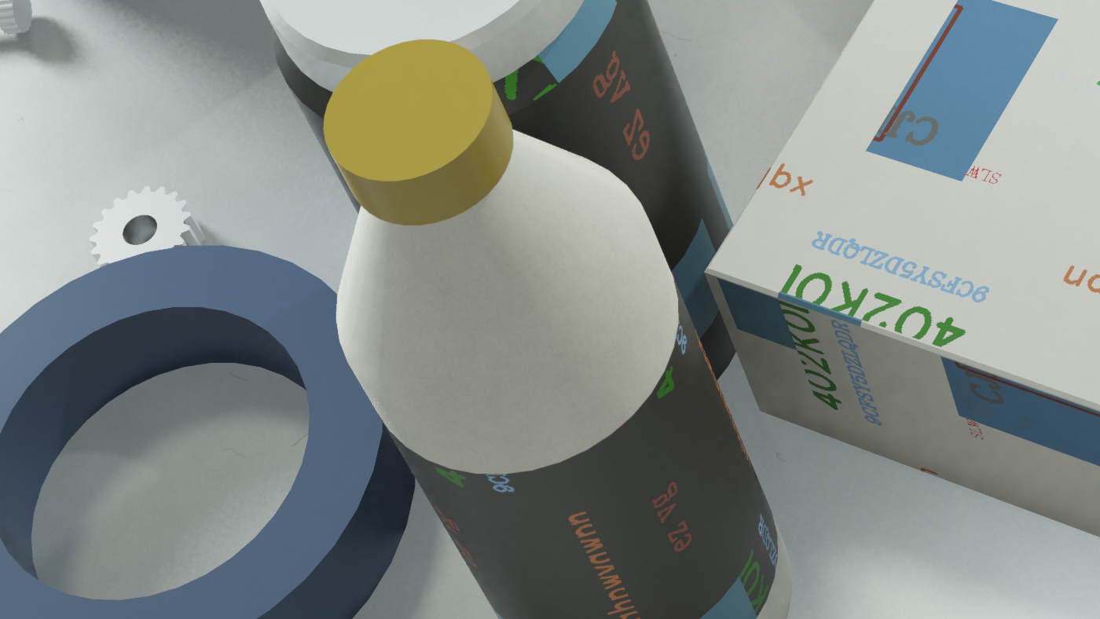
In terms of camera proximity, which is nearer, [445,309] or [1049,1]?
[445,309]

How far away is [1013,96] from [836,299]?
59 mm

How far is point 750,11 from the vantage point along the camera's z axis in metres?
0.746

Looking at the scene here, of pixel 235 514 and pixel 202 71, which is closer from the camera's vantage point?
pixel 235 514

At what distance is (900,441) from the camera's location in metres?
0.655

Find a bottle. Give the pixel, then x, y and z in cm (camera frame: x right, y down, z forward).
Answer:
(538, 360), at (-0.2, 0.9, 54.5)

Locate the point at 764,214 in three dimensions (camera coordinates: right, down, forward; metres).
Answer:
(0.044, -0.020, 0.641)

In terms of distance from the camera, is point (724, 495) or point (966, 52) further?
point (966, 52)

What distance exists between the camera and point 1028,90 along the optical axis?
640mm

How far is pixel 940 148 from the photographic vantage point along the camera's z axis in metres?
0.638

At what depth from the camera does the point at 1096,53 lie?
2.102 feet

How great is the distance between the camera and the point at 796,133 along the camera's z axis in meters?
0.650

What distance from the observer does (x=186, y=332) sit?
2.363ft

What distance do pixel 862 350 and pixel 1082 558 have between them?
0.065 m

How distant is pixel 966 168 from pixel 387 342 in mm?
145

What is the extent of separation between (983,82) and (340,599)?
0.580 feet

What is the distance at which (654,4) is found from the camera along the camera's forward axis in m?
0.756

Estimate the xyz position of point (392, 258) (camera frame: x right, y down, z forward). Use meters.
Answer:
(-0.027, -0.009, 0.539)
